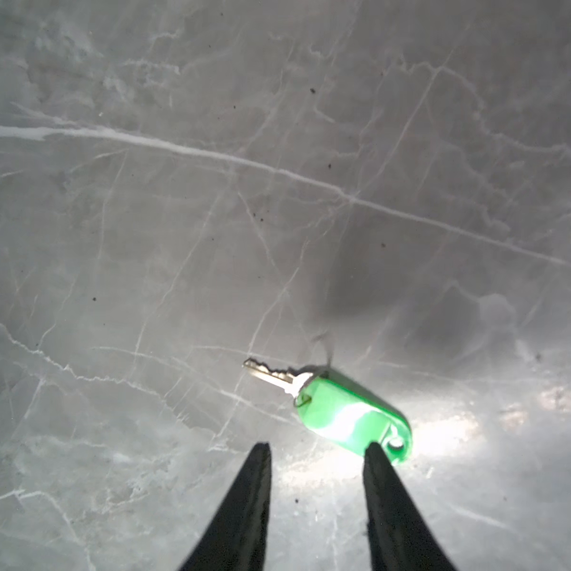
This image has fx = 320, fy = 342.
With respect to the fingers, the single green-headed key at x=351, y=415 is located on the right.
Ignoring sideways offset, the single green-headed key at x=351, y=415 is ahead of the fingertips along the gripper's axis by 3 cm.
